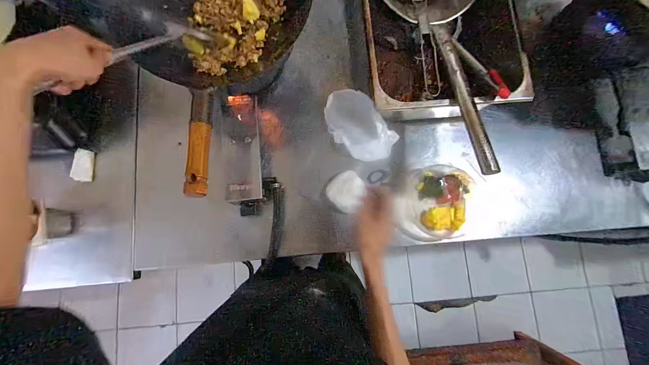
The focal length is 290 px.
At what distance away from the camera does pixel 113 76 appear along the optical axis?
0.68 metres

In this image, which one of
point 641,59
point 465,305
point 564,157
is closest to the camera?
point 641,59

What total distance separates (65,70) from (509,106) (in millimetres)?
956

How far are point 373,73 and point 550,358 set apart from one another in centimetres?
147.0

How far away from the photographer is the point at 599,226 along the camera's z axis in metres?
0.66

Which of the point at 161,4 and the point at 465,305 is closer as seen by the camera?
the point at 161,4

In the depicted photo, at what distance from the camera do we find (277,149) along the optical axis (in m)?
0.71

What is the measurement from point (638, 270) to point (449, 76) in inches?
52.95

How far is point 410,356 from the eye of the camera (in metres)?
1.44

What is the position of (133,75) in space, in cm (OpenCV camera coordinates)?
(-46.8, -26.2, 70.2)

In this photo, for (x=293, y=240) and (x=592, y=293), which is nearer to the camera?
(x=293, y=240)

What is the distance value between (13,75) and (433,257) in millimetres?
1619

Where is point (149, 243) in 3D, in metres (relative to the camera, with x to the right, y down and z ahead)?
(-0.446, 0.156, 0.732)

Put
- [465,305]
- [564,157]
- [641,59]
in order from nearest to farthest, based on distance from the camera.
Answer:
[641,59], [564,157], [465,305]

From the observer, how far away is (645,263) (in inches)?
43.97

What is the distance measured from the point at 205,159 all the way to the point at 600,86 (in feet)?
2.96

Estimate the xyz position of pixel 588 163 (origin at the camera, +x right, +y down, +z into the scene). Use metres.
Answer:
(0.643, -0.047, 0.698)

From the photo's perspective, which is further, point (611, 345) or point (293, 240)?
point (611, 345)

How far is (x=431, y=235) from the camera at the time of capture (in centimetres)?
64.9

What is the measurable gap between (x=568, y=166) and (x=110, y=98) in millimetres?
1117

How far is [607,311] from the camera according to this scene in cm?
154.0

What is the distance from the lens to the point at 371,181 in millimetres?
708

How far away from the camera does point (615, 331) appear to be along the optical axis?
1.56 metres
